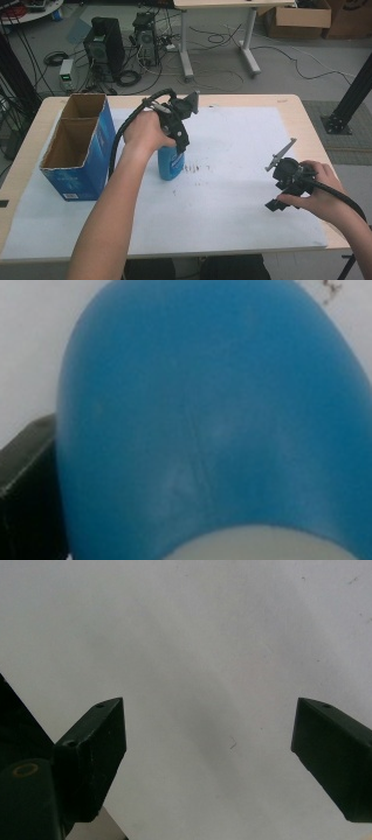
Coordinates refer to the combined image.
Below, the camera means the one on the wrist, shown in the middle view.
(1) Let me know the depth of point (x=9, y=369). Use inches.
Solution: about 8.9in
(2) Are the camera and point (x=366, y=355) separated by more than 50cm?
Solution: no
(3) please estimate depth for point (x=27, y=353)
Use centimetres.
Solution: about 22.3cm
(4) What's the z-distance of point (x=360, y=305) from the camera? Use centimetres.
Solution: about 20.4cm
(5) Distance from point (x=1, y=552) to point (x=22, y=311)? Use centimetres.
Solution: about 17.2cm
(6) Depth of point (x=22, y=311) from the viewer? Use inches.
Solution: about 8.6in
